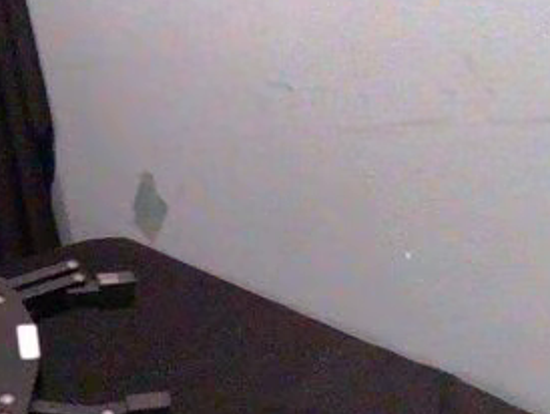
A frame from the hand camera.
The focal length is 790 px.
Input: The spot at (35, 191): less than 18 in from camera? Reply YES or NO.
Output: NO.
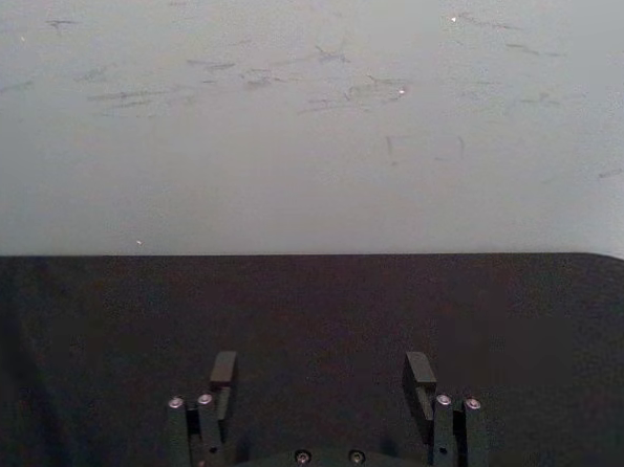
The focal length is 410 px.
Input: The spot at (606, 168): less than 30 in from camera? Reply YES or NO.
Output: YES.
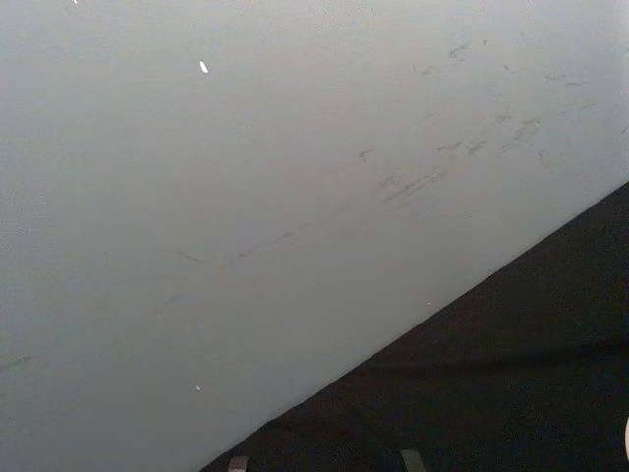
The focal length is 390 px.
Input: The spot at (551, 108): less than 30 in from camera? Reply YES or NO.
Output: YES.
